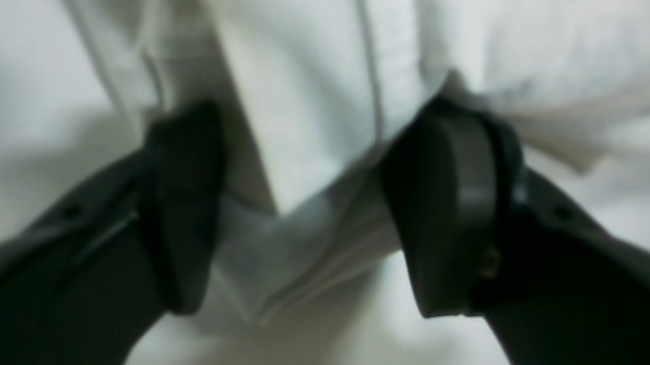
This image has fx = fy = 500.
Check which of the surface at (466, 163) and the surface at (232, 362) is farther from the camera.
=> the surface at (232, 362)
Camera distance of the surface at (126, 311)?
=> roughly 8.4cm
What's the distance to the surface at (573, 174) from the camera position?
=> roughly 11.9cm
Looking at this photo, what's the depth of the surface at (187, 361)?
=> roughly 12.2cm
